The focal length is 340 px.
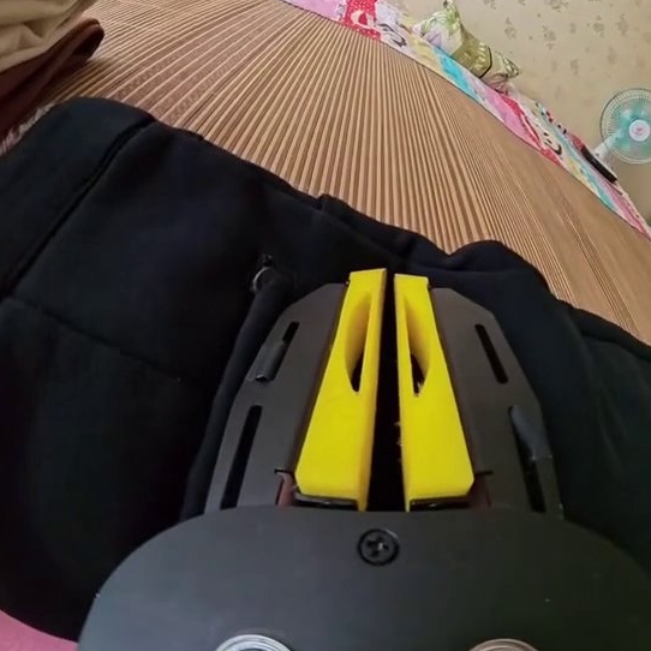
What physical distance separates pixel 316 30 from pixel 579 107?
1.767m

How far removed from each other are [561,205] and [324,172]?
0.613 meters

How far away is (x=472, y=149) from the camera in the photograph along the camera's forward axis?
0.499 meters

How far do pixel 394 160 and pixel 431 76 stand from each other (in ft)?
1.749

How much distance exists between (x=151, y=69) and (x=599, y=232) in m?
0.978

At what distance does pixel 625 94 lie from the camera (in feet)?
3.167

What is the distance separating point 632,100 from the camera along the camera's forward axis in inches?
37.37

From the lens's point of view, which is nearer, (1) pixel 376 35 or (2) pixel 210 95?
(2) pixel 210 95

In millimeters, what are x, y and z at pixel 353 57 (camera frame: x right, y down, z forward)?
(31, -502, 509)

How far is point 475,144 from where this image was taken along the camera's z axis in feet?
1.706

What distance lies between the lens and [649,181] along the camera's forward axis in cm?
151.6

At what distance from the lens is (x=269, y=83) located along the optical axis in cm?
34.2

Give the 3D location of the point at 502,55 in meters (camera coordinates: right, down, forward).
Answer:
(0.776, -1.254, 1.089)

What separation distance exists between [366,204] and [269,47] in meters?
0.339

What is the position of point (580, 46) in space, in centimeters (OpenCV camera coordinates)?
(125.5, -143.0, 99.0)

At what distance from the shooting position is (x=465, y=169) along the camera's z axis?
0.429m

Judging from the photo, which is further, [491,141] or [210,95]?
[491,141]

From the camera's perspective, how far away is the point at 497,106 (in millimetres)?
933

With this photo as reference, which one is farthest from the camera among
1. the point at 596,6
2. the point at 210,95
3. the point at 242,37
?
the point at 596,6

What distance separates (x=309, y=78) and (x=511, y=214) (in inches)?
13.90

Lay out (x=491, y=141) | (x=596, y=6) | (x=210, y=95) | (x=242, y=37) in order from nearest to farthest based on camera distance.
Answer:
(x=210, y=95) → (x=242, y=37) → (x=491, y=141) → (x=596, y=6)

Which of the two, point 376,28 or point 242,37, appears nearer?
point 242,37

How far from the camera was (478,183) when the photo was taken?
0.426m
